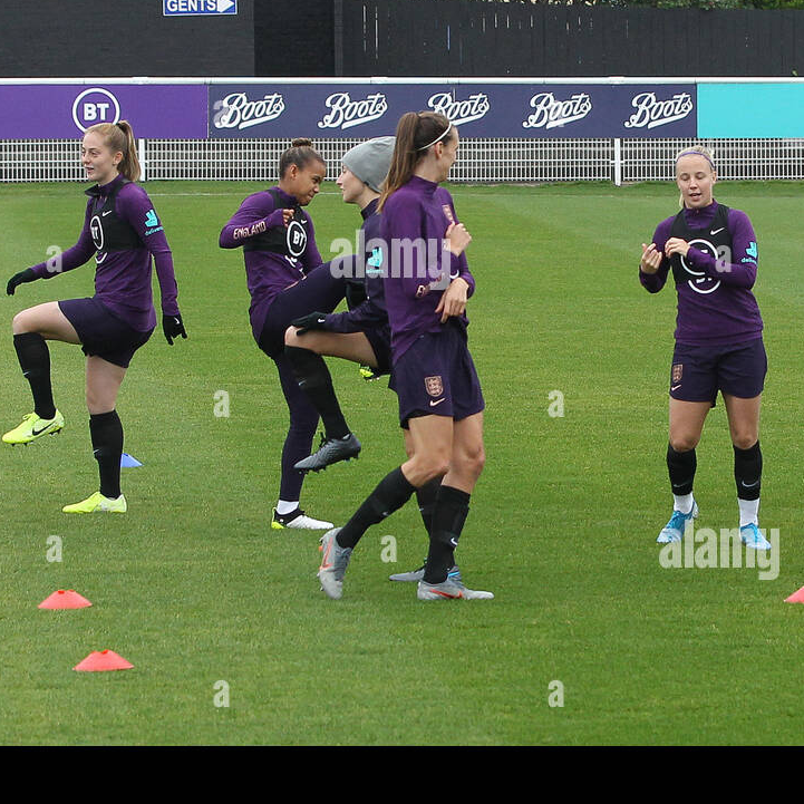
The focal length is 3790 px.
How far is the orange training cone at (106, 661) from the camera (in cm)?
1409.4
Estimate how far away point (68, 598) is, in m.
16.031
